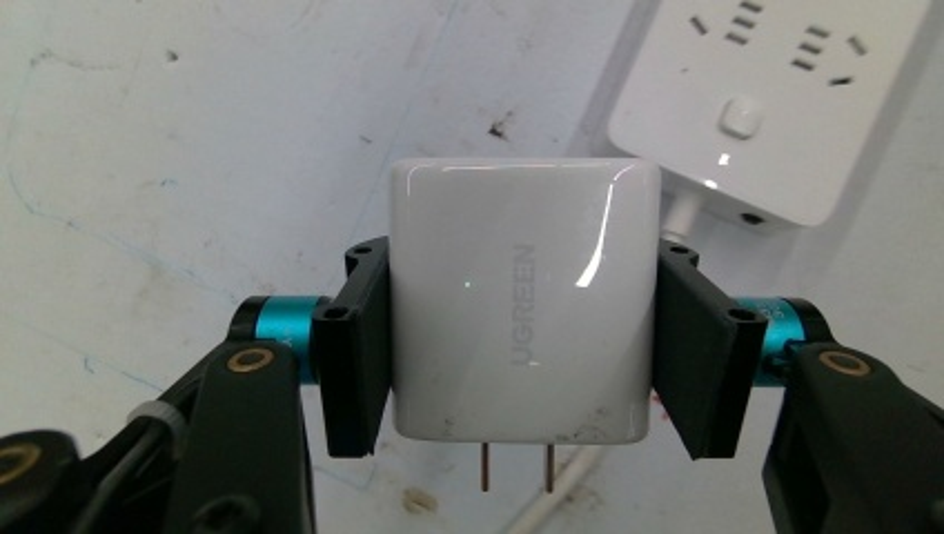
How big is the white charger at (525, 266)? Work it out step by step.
Physical size ≈ 5.5 cm
Edge pixels: (525, 161), (525, 441)
Apparent size = 441 - 161 = 280 px
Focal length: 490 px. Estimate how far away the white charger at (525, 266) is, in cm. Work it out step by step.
Distance from the camera = focal length × physical size / apparent size = 490 × 5.5 / 280 = 9.6 cm
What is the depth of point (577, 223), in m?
0.09
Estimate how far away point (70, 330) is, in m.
0.22
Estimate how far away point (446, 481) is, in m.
0.21
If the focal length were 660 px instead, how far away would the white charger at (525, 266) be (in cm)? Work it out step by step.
Distance from the camera = focal length × physical size / apparent size = 660 × 5.5 / 280 = 13.0 cm
